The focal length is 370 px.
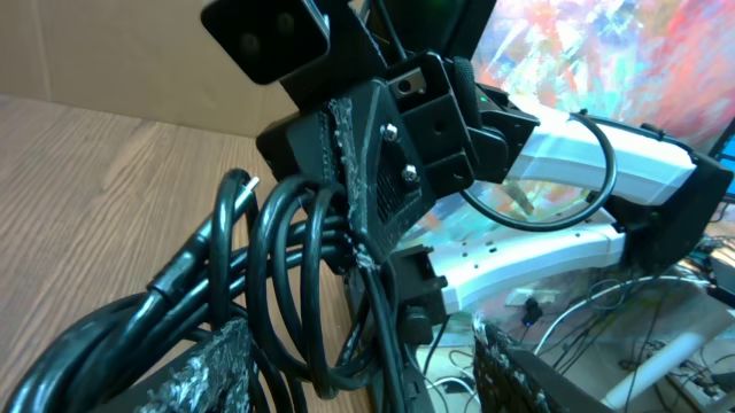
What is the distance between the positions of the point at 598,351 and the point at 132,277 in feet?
5.547

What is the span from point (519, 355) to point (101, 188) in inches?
26.29

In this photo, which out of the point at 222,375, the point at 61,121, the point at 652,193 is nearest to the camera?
the point at 222,375

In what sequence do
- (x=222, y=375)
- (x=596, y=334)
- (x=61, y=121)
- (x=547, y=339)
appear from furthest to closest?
(x=547, y=339), (x=596, y=334), (x=61, y=121), (x=222, y=375)

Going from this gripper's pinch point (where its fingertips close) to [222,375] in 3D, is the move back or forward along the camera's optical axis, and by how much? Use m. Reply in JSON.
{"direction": "back", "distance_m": 0.019}

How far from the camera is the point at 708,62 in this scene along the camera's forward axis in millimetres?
1027

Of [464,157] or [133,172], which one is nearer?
[464,157]

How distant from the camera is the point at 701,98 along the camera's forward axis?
110.2cm

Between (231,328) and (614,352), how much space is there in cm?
189.4

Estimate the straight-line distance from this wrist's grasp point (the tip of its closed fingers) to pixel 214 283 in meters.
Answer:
0.042

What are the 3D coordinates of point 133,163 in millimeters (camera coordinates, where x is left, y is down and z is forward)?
(409, -76, 645)

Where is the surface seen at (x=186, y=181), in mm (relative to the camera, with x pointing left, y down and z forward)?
(319, -44, 651)

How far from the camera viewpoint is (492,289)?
0.390 meters

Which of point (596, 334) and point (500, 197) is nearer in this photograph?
point (500, 197)

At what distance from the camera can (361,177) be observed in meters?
0.134

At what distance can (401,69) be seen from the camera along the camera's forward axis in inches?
6.94

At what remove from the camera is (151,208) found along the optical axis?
574 millimetres

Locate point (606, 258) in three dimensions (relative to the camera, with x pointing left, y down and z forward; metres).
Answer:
(-0.249, 0.054, 0.386)

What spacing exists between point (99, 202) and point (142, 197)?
0.187 feet

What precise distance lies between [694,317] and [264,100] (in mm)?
1390

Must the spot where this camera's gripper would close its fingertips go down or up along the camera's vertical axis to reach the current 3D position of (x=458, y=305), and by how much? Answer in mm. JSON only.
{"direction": "down", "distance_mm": 69}

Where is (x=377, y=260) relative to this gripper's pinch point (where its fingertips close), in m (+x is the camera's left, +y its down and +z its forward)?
(-0.004, -0.015, 0.032)

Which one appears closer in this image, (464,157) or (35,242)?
(464,157)

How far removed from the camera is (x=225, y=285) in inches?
3.93

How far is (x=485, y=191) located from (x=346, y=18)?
1.035 m

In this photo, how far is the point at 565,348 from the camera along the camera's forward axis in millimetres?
1323

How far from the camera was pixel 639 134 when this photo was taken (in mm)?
336
